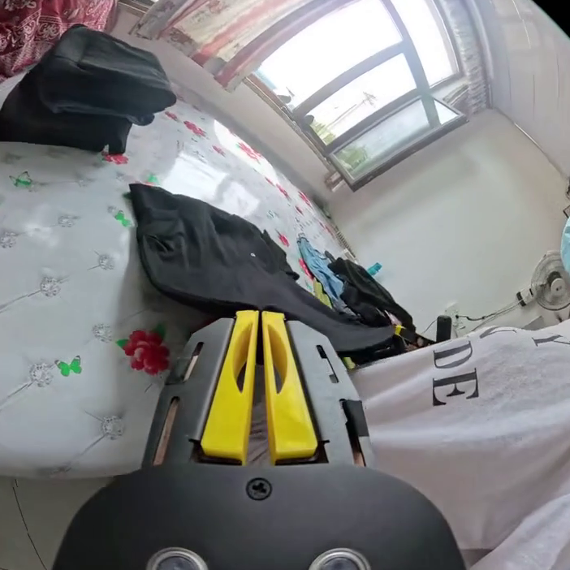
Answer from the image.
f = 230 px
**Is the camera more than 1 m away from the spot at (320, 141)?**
Yes

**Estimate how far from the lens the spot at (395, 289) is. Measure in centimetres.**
218.8 cm

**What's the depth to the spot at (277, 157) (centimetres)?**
212.4 cm

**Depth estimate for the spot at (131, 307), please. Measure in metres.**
0.347 m

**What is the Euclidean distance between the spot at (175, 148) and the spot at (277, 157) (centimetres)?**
156.0 cm

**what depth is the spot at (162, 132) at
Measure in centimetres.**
78.1 cm

